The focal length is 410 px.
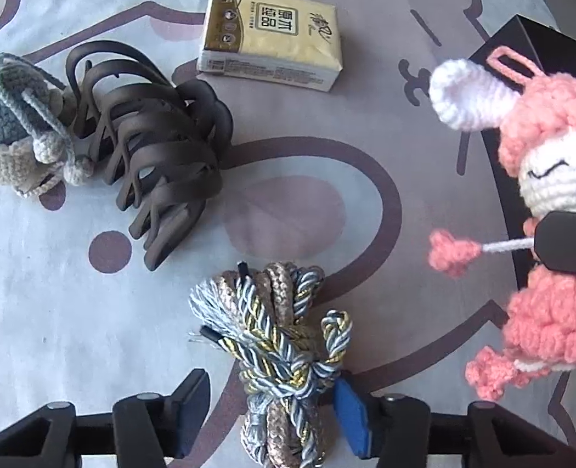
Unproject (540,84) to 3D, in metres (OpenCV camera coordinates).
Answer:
(0.089, -0.055, 0.118)

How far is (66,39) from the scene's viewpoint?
201mm

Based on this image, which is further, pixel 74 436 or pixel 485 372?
pixel 485 372

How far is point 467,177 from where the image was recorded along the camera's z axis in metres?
0.239

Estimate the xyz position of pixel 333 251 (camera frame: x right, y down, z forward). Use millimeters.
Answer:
(23, 8, 205)

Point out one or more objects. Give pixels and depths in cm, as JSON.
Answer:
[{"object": "yellow tissue pack", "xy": [269, 37], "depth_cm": 19.7}, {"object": "grey crocheted pouch", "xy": [3, 125], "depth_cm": 14.2}]

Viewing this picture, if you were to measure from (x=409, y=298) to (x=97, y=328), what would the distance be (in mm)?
157

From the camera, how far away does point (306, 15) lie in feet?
0.683

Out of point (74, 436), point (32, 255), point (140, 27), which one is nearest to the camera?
point (74, 436)

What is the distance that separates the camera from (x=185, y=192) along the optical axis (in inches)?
5.57

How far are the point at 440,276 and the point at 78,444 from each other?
19.6 centimetres

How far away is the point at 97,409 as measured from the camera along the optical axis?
0.160 meters

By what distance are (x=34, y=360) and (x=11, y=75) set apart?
13.2 centimetres

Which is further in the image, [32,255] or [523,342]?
[32,255]

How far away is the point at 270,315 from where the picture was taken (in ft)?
0.462

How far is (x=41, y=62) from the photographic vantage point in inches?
7.61

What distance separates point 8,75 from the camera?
13.9 cm

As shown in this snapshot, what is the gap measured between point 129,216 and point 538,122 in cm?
17.6
